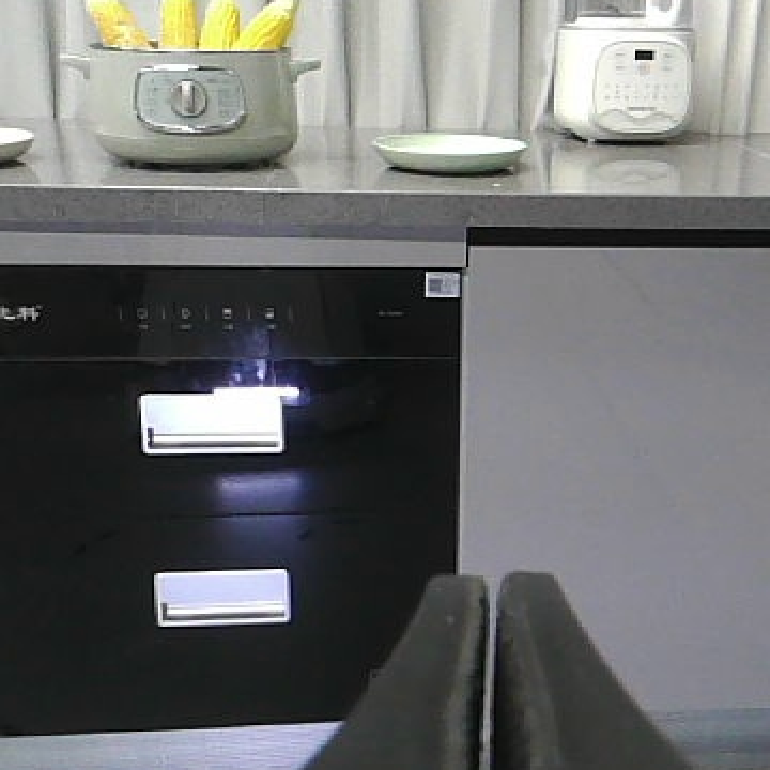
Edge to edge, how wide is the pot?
0.4 feet.
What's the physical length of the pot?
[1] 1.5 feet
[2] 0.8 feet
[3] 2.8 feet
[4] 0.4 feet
[2]
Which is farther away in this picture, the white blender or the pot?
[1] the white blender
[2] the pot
[1]
